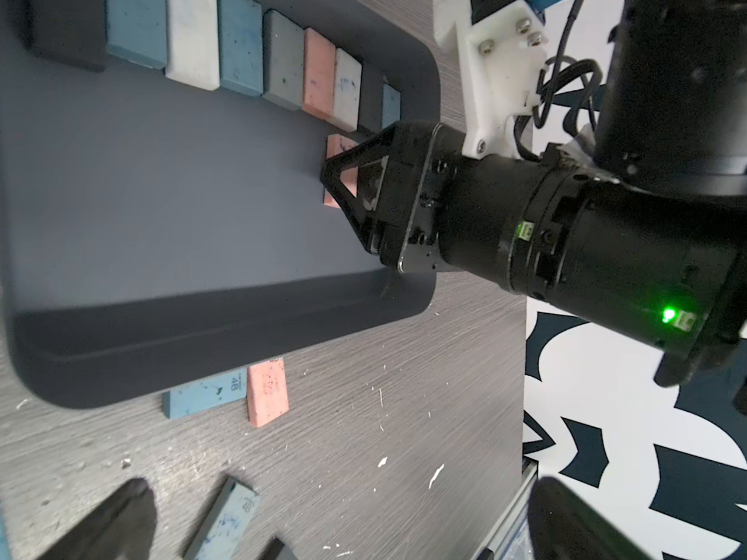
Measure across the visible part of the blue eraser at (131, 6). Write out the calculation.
True span ≈ 2.4 cm
Edge pixels: (106, 7), (165, 6)
Span in the image = √((165 - 106)² + (7 - 6)²) = 59 px
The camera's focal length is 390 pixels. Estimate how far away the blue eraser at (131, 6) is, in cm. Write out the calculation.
Distance from the camera = focal length · true span / span in the image = 390 · 2.4 / 59 = 15.9 cm
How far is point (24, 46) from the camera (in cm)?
14.9
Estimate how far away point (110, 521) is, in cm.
7.9
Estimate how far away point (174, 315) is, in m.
0.200
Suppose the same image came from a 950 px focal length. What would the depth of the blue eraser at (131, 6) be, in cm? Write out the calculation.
Distance from the camera = focal length · true span / span in the image = 950 · 2.4 / 59 = 38.6 cm
